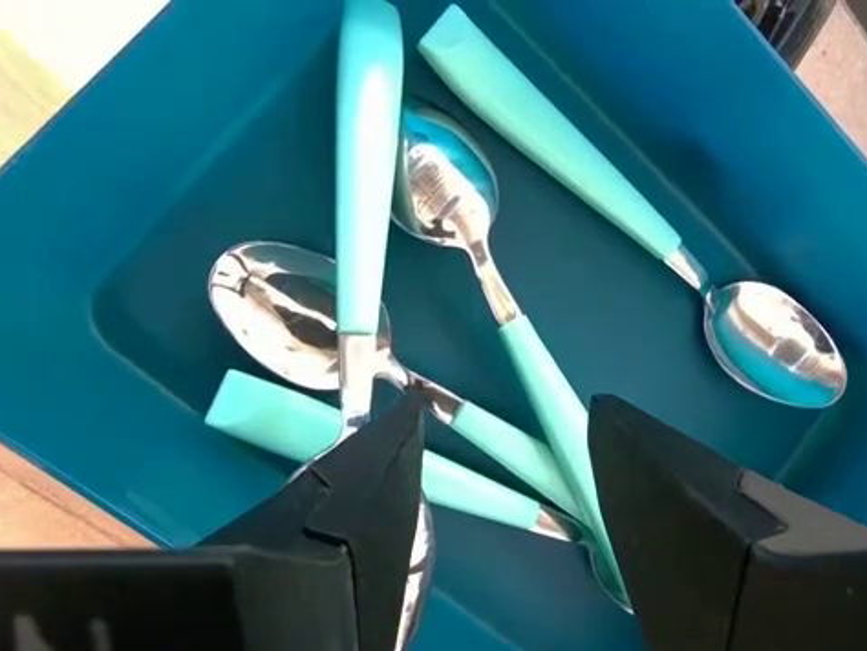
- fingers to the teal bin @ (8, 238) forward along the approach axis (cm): 3
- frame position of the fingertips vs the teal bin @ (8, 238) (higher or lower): lower
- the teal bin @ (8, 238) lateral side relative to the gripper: left
